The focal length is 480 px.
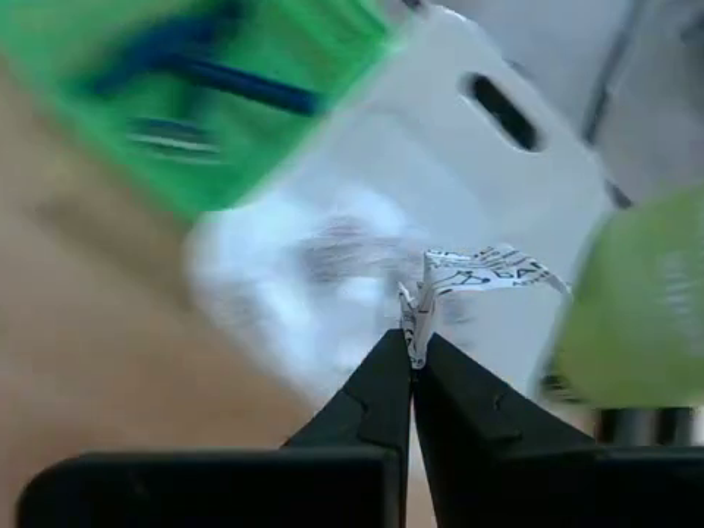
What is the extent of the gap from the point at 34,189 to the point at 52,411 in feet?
0.309

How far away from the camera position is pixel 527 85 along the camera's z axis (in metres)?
0.252

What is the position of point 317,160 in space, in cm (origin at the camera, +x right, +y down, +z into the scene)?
(-2.0, -5.9, 27.5)

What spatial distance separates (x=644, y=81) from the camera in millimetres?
2400

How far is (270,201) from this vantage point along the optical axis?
25.4cm

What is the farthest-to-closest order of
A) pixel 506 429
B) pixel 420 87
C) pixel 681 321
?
pixel 420 87
pixel 681 321
pixel 506 429

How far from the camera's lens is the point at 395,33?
25.2 centimetres

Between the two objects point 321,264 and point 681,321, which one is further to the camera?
point 321,264

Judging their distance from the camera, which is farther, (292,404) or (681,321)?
(292,404)

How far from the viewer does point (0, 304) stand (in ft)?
0.630

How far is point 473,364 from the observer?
0.083m

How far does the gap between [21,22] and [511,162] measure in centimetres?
26.2

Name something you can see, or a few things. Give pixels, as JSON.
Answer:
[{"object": "small crumpled silvery-white packet", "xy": [484, 272]}]

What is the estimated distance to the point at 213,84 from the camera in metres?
0.229

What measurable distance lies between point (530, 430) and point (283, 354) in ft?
0.598

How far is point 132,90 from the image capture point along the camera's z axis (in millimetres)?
236

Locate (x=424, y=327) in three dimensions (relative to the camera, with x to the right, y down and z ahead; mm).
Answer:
(16, 14, 104)
